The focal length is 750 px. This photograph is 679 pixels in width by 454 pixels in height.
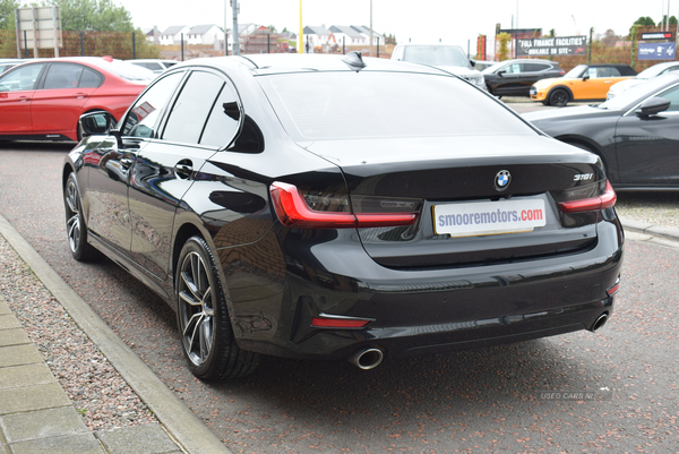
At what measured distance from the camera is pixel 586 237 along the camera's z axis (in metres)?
3.17

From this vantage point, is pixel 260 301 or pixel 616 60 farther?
pixel 616 60

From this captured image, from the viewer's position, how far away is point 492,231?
294cm

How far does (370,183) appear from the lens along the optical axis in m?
2.78

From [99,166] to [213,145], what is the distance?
1.67 m

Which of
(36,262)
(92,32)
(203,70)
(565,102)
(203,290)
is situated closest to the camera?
(203,290)

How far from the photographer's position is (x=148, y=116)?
457 cm

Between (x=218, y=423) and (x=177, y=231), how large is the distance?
99cm

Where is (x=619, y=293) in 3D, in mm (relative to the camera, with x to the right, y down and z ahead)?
(1845, 440, 4965)

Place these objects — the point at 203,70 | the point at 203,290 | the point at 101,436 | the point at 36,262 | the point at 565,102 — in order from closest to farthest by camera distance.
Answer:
the point at 101,436 < the point at 203,290 < the point at 203,70 < the point at 36,262 < the point at 565,102

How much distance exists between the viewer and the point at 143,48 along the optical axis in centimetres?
4872

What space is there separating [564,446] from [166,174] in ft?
7.36

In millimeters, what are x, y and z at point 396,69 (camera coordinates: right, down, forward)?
(307, -844, 4047)

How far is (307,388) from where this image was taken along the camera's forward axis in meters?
3.44

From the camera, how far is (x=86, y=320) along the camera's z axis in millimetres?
4133

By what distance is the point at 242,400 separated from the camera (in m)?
3.32

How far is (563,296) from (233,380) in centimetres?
153

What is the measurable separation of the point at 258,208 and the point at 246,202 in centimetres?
11

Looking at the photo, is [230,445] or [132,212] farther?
[132,212]

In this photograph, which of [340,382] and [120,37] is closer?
[340,382]

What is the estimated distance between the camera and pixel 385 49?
62906 millimetres

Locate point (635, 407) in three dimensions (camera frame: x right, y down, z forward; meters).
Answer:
(1.27, 0.77, 3.23)

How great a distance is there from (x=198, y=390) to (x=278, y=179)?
1140 mm
